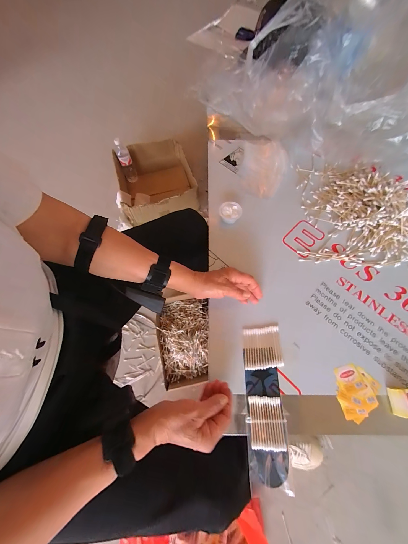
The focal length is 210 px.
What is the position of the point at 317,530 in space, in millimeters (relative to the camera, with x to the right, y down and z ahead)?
(333, 759, 626)

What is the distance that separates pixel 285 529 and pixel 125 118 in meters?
1.795

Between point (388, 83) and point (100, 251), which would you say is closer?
point (100, 251)

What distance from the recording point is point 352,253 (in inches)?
18.29

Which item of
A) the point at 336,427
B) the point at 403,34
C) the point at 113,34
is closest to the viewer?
the point at 336,427

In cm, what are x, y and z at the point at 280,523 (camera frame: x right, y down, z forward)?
(22.9, 75.8, 64.2)

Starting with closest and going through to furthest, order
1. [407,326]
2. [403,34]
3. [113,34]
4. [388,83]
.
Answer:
[407,326] → [403,34] → [388,83] → [113,34]

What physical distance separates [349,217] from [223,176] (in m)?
0.334

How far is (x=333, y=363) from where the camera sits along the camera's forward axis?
381mm

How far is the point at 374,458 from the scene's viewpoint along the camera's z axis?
2.261 ft

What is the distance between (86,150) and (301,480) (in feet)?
5.241

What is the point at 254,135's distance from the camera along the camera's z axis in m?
0.623

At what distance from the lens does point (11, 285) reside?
182 mm

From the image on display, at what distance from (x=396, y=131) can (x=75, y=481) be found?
913 mm

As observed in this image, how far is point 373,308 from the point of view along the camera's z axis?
422mm

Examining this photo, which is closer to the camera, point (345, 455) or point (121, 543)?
point (121, 543)

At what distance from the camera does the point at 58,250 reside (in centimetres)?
27.8

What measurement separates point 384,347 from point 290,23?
84.1 centimetres

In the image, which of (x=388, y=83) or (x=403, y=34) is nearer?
(x=403, y=34)

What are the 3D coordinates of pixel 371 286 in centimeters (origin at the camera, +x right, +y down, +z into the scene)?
(35.8, 3.0, 43.9)

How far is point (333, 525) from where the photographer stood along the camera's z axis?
62.9cm

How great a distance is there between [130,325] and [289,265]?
26.17 inches

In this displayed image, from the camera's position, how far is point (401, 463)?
26.50 inches
